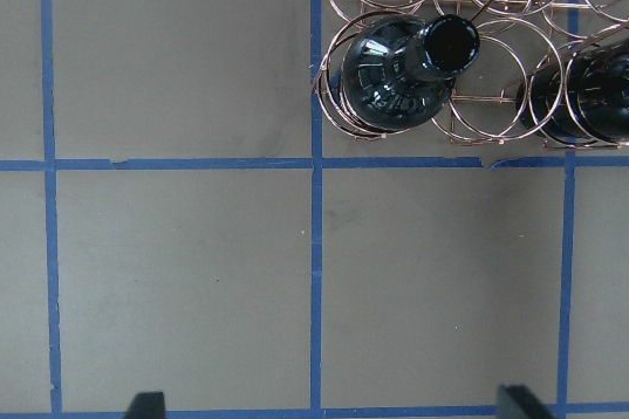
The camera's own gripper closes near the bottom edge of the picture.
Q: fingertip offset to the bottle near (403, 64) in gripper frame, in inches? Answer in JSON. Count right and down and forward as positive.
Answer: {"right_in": 2.0, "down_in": -4.7, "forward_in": 5.6}
